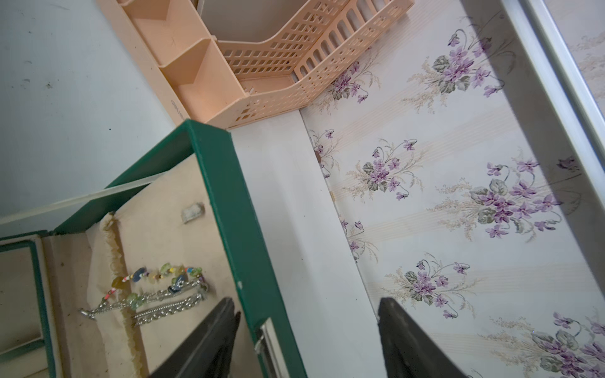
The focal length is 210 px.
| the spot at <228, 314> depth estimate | 9.0 cm |
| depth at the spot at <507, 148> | 32.8 cm |
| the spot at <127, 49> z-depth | 29.0 cm |
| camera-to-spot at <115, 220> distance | 16.7 cm |
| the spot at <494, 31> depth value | 31.7 cm |
